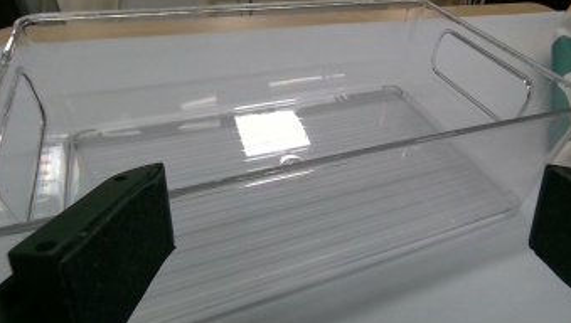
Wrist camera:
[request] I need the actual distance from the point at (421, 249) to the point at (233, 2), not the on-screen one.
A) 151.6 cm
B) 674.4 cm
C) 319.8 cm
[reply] A)
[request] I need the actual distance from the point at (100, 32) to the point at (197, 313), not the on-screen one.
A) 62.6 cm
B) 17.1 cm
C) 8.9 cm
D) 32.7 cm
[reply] B)
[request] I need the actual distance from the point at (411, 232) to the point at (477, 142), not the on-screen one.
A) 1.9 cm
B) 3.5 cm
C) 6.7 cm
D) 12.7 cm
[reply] C)
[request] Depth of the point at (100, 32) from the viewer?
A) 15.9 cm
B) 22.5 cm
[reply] B)
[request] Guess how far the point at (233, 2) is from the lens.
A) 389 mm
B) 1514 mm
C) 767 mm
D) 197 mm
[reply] B)
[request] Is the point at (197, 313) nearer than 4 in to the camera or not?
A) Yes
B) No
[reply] B)
